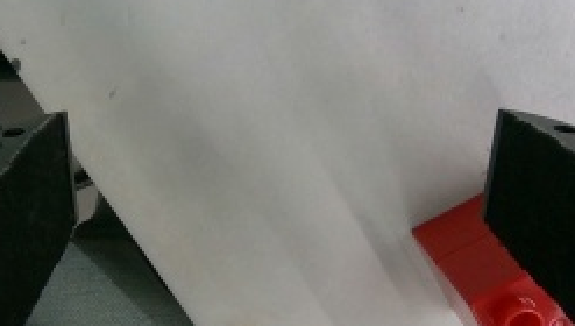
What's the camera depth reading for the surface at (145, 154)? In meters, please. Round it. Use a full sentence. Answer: Seen from the camera, the surface at (145, 154) lies at a depth of 0.14 m.
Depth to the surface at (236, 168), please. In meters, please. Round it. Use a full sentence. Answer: Looking through the camera, the surface at (236, 168) is about 0.14 m away.
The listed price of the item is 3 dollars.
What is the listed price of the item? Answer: 3 dollars
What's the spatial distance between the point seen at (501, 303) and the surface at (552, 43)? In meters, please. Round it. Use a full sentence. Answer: From the point seen at (501, 303) to the surface at (552, 43) it is 0.07 m.
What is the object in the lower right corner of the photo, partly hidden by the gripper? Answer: Red toy building brick or bricks
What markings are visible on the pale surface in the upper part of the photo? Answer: The surface bears a few small, dark specks.
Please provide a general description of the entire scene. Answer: The photo looks onto a pale, flat surface that fills most of the view, with two black gripper fingers at the left and right edges. Red toy brickwork with a raised stud is visible at the lower right. Beyond the edge of the pale surface, a darker grey area can be seen at the lower left.
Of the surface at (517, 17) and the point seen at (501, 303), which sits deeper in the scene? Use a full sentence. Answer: Of the surface at (517, 17) and the point seen at (501, 303), the more remote from the camera is the surface at (517, 17).
